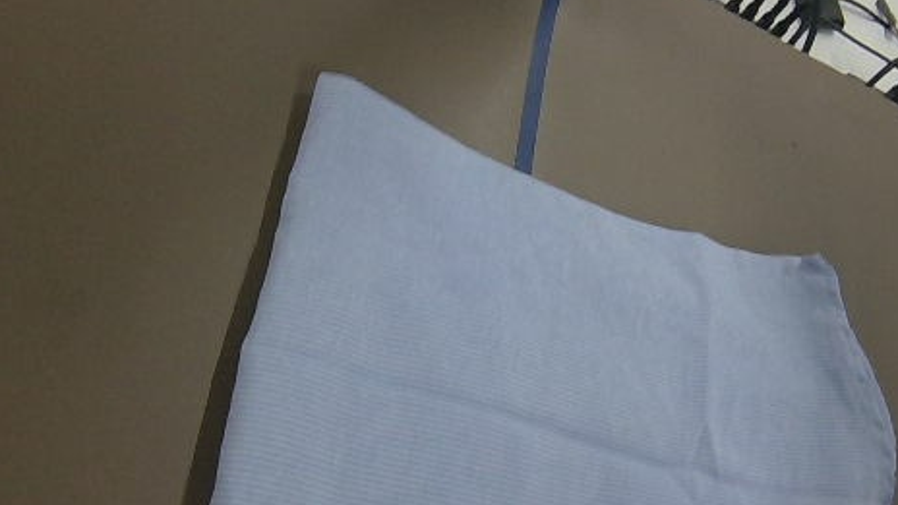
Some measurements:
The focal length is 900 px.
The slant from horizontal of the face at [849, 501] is 23°.
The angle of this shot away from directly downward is 34°.
